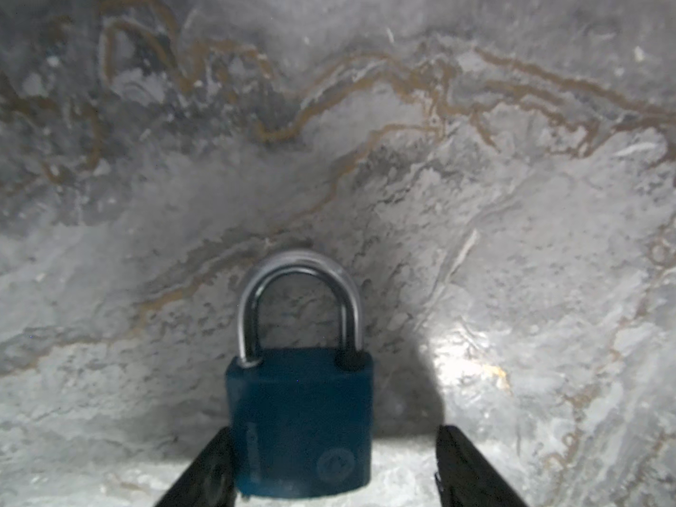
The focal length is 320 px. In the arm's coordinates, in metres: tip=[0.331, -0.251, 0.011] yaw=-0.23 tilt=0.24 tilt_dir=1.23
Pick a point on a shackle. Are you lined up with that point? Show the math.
Shackle: at (290, 262)
Where the gripper would land: (339, 451)
Offset right in the picture: about -0.013 m
Offset up in the picture: about 0.054 m
Picture right, in the arm's axes = (cos(yaw), sin(yaw)) = (cos(-0.23), sin(-0.23)) = (0.974, -0.228)
Picture up, in the arm's axes = (-sin(yaw), cos(yaw)) = (0.228, 0.974)
Move = offset right * picture right + offset up * picture up = -0.013 * (0.974, -0.228) + 0.054 * (0.228, 0.974) = (0.000, 0.056) m
Goal = tip + move = (0.331, -0.251) + (0.000, 0.056) = (0.331, -0.195) m
Distance to move = sqrt(0.000^2 + 0.056^2) = 0.056 m
Lined up (within 0.02 m)? 0.056 >= 0.02, so no
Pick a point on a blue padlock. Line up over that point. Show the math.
Blue padlock: at (297, 393)
Where the gripper would land: (339, 451)
Offset right in the picture: about -0.011 m
Offset up in the picture: about 0.025 m
Picture right, in the arm's axes = (cos(yaw), sin(yaw)) = (cos(-0.23), sin(-0.23)) = (0.974, -0.228)
Picture up, in the arm's axes = (-sin(yaw), cos(yaw)) = (0.228, 0.974)
Move = offset right * picture right + offset up * picture up = -0.011 * (0.974, -0.228) + 0.025 * (0.228, 0.974) = (-0.005, 0.027) m
Goal = tip + move = (0.331, -0.251) + (-0.005, 0.027) = (0.326, -0.224) m
Distance to move = sqrt((-0.005)^2 + 0.027^2) = 0.027 m
Lined up to begin with (within 0.02 m)? 0.027 >= 0.02, so no
